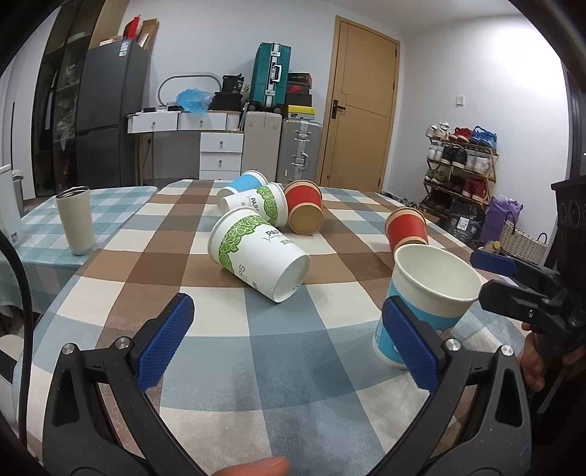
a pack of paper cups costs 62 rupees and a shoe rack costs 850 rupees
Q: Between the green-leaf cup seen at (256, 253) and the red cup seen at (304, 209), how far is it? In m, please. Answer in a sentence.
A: Going straight from the red cup seen at (304, 209) to the green-leaf cup seen at (256, 253) covers 0.18 metres.
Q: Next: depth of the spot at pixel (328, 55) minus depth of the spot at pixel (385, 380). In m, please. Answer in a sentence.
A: With the spot at pixel (385, 380) set to zero depth, the spot at pixel (328, 55) sits at 1.89 metres.
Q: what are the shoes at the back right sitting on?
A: a shoe rack
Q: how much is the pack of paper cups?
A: the pack of paper cups costs 62 rupees.
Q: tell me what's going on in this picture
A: black grippers with blue pads reach over a striped surface scattered with paper cups, in a room with suitcases, a door and a shoe rack behind.
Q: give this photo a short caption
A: gripping cups on a striped surface
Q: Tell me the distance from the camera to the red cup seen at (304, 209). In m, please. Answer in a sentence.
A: Measured from the camera, the red cup seen at (304, 209) is 0.38 metres away.
